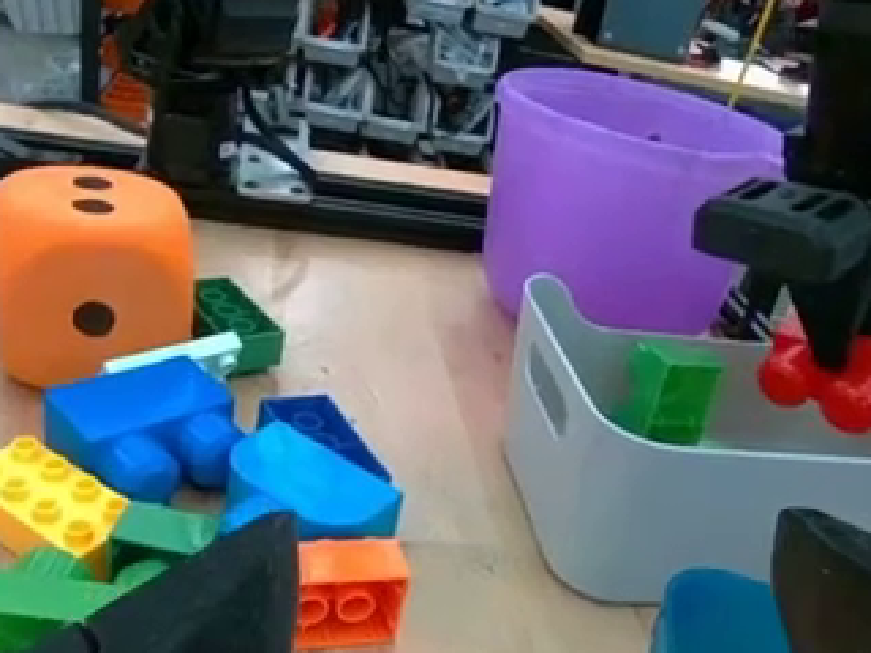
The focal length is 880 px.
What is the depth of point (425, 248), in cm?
61.9
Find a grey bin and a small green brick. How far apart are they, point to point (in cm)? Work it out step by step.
Grey bin: at (646, 510), depth ≈ 31.4 cm
Small green brick: at (676, 374), depth ≈ 39.6 cm
Difference across the image ≈ 6.0 cm
Depth difference = 39.6 - 31.4 = 8.2 cm
Straight-line distance = sqrt(difference across the image^2 + depth difference^2) = sqrt(6.0^2 + 8.2^2) = 10.2 cm
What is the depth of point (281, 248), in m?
0.570
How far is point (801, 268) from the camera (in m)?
0.299
